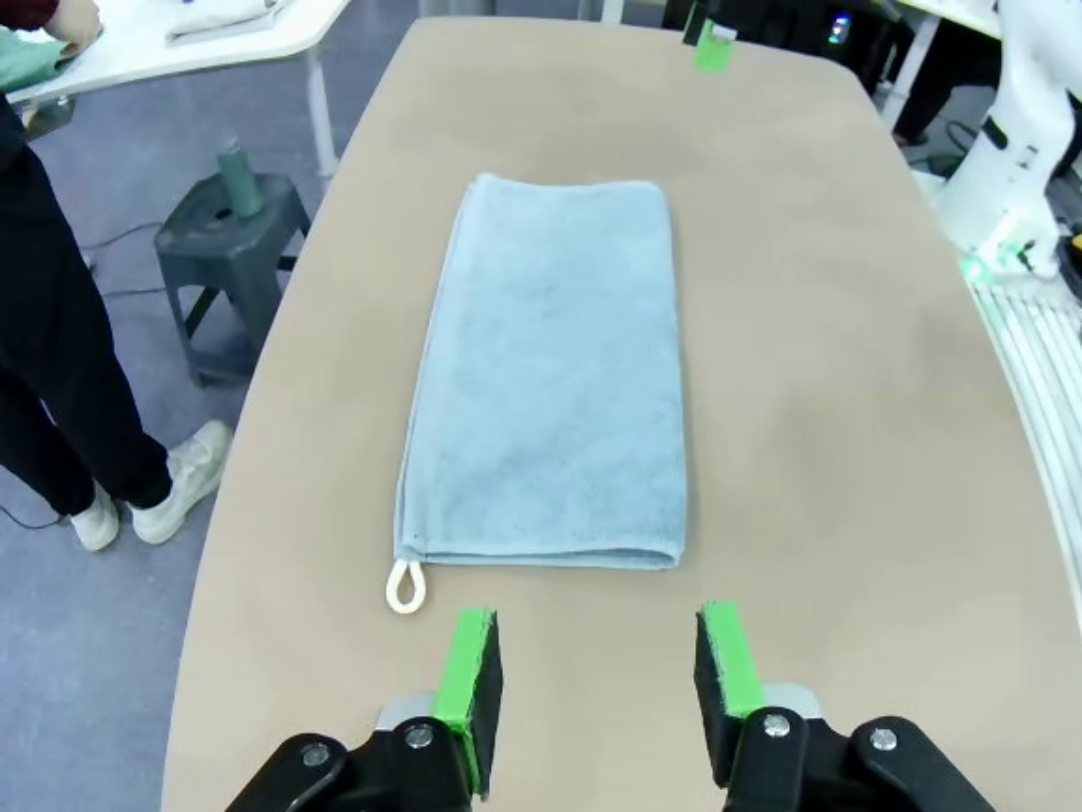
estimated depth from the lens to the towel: 44.5 centimeters.
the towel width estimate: 17.9 centimeters.
